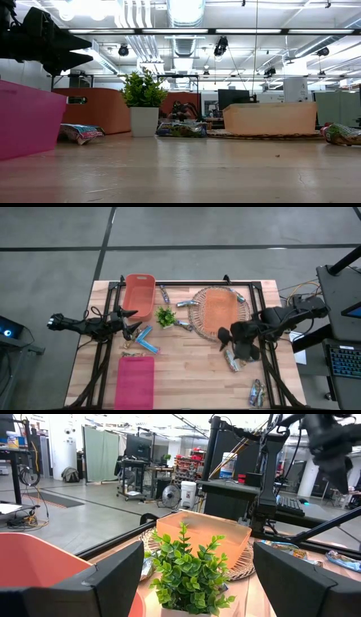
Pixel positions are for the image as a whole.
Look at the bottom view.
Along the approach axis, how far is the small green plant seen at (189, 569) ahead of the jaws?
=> 8.5 centimeters
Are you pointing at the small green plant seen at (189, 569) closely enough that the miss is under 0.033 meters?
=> nope
